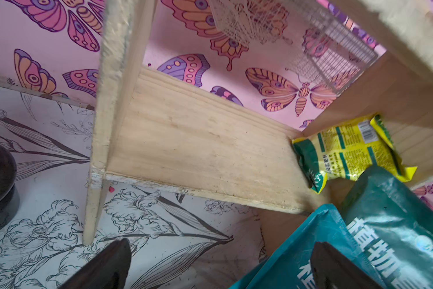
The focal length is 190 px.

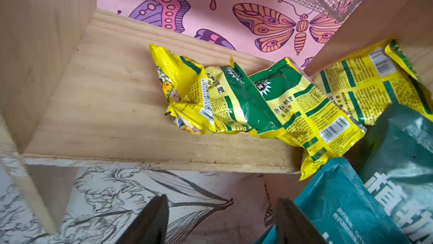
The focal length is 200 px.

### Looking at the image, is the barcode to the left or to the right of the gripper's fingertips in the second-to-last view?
Right.

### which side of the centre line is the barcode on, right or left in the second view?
Right.

